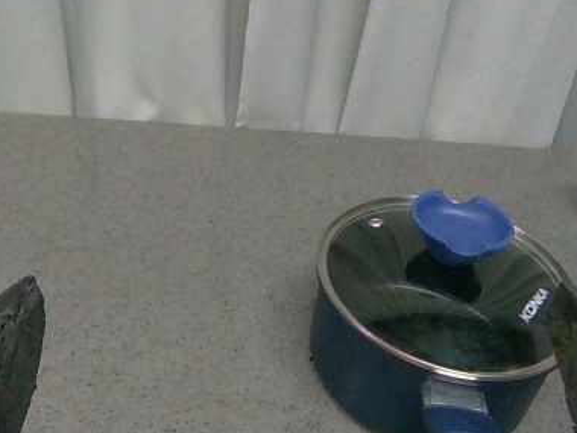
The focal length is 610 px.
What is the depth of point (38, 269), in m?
0.504
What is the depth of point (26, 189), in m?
0.599
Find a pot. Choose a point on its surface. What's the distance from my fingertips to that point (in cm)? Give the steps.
Where the fingertips would meet: at (297, 298), depth ≈ 10.2 cm
Pot: at (430, 350), depth ≈ 35.3 cm
Ahead = object depth − fingertip depth = 35.3 − 10.2 = 25.1 cm
Right of the fingertips ≈ 10.3 cm
Down from the fingertips ≈ 7.6 cm
Straight-line distance = √(ahead² + right² + down²) = √(25.1² + 10.3² + 7.6²) = 28.2 cm
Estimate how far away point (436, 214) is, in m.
0.383
